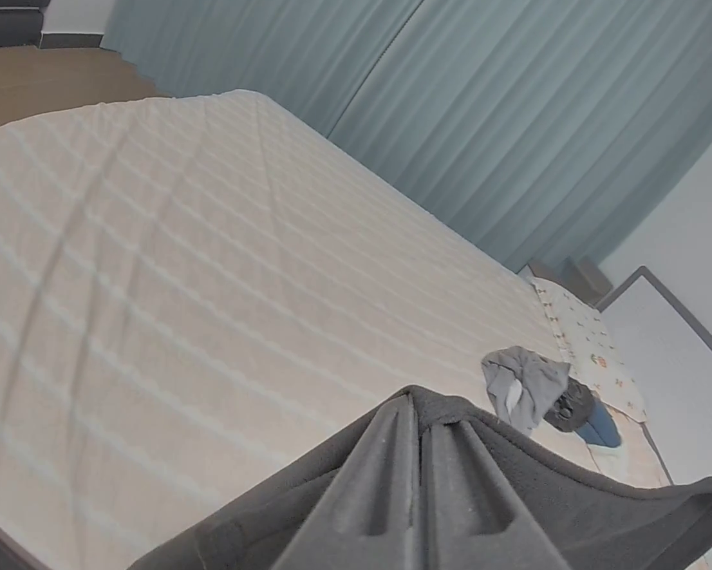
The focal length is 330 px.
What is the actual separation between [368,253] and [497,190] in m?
1.072

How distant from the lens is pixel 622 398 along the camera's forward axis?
3.168 feet

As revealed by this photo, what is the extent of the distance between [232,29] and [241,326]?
1687 mm

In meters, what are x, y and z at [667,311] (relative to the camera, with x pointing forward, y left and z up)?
(1.085, -1.345, -0.172)

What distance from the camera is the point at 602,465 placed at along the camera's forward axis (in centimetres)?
68.8

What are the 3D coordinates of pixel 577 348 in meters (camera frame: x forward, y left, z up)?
(1.048, -0.790, -0.258)

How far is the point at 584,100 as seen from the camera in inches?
47.74

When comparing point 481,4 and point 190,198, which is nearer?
point 190,198

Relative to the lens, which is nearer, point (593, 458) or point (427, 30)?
point (593, 458)

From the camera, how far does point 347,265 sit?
0.768 m

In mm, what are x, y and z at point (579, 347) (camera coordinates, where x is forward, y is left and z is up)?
(1050, -800, -255)

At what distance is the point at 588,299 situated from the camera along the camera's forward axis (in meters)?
1.539

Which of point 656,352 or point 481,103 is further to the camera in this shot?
point 481,103

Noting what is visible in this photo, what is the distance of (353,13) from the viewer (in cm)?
125.1

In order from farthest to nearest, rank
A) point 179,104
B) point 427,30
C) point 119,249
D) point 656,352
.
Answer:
point 427,30, point 656,352, point 179,104, point 119,249

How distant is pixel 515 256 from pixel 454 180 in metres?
0.586

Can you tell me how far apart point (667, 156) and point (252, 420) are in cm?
215.8

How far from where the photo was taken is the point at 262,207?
28.87 inches

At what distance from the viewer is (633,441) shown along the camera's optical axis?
0.886m

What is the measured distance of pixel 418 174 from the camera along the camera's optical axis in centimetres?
161.6

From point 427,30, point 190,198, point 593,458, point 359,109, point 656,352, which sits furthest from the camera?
point 359,109

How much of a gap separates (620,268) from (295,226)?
175.8cm

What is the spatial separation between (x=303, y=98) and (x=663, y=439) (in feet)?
7.140
